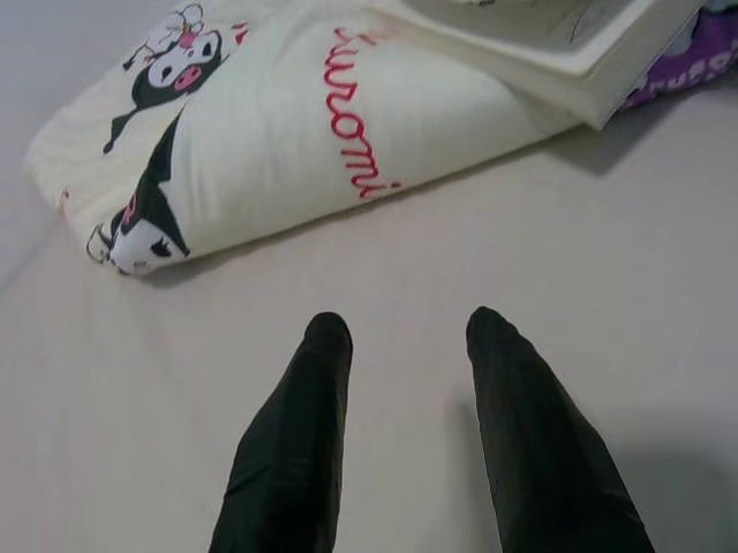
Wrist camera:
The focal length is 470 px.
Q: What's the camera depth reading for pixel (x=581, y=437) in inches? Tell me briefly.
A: 2.7 inches, roughly.
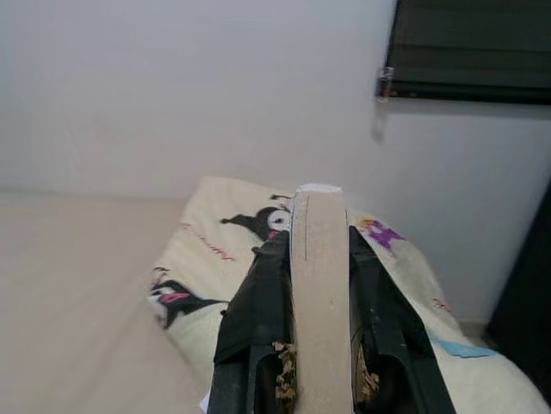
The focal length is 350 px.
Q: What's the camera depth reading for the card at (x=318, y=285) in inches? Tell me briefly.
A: 3.1 inches, roughly.
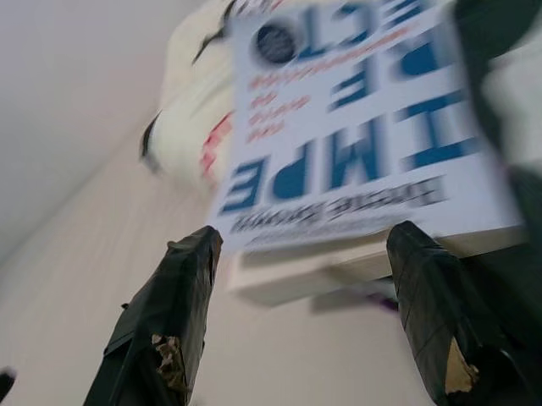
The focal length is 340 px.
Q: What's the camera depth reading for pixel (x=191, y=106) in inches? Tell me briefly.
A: 13.4 inches, roughly.
